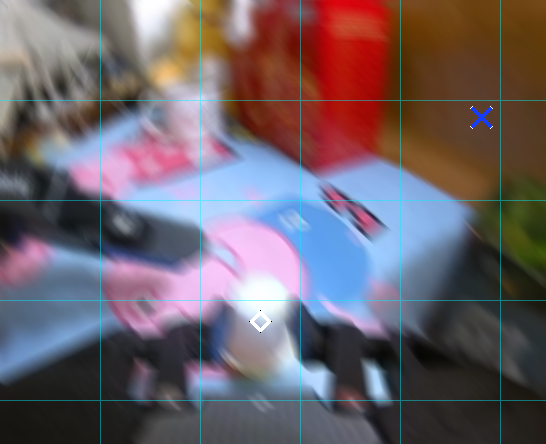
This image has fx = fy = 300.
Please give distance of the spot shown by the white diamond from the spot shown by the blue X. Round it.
31 centimeters
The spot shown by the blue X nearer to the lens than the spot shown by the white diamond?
no
